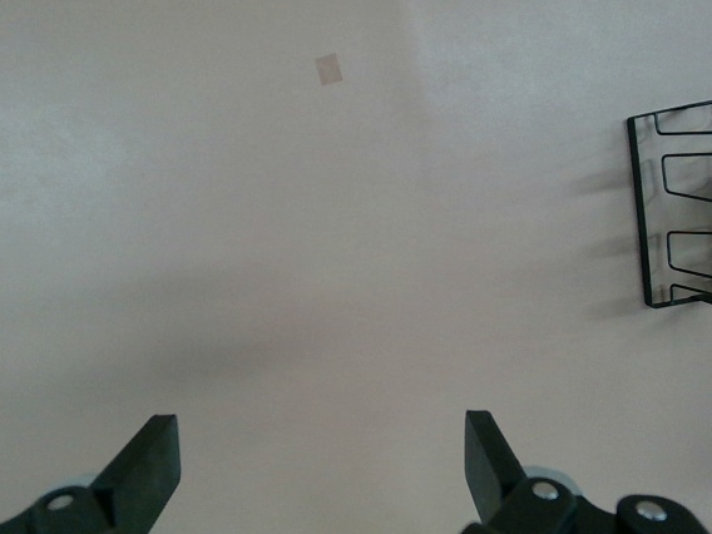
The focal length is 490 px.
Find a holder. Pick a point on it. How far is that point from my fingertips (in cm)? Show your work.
Where the fingertips would meet: pixel (324, 422), depth ~ 16.4 cm
Holder: pixel (688, 208), depth ~ 56.0 cm
Ahead = object depth - fingertip depth = 56.0 - 16.4 = 39.6 cm
Right of the fingertips ~ 39.9 cm
Down from the fingertips ~ -9.7 cm
Total distance = sqrt(ahead**2 + right**2 + down**2) = sqrt(39.6**2 + 39.9**2 + (-9.7)**2) = 57.0 cm
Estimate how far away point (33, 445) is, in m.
0.578
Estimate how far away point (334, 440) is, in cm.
58.9
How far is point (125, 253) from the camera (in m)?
0.548
